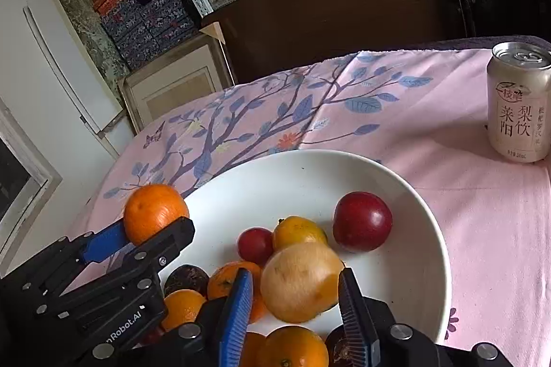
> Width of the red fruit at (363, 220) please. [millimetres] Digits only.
38
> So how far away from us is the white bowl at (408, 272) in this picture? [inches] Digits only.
6.7
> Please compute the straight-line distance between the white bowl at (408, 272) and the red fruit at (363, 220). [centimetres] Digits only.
4.4
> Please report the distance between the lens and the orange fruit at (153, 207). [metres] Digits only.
0.168
